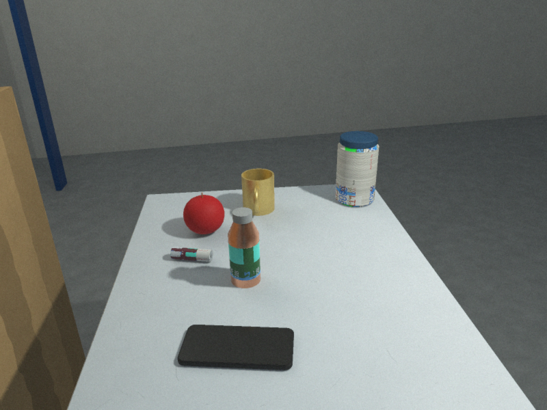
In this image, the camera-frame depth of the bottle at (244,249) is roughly 68 cm.
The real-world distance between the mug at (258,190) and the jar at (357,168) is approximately 21 cm.
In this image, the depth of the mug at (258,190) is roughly 89 cm.
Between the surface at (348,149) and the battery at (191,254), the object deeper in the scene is the surface at (348,149).
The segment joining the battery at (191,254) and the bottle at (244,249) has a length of 13 cm.
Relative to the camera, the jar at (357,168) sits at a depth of 91 cm.
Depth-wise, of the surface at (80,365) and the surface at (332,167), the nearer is the surface at (80,365).
